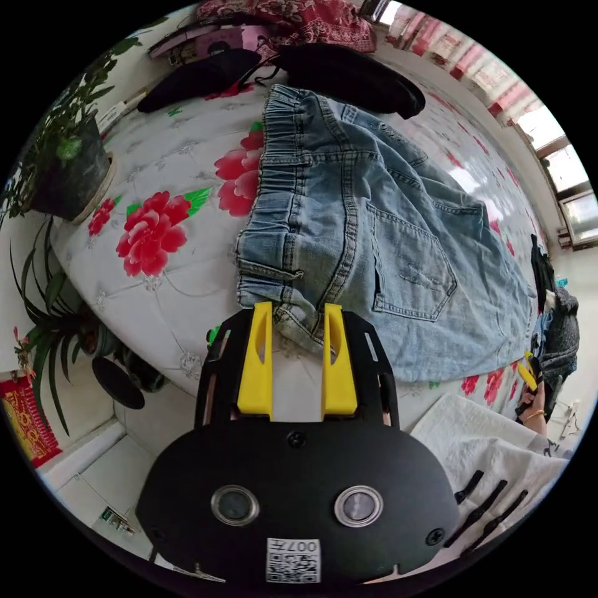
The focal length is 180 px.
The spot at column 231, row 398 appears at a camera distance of 0.062 m.
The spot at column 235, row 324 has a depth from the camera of 0.096 m.
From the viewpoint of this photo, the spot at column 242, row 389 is 0.067 m away.
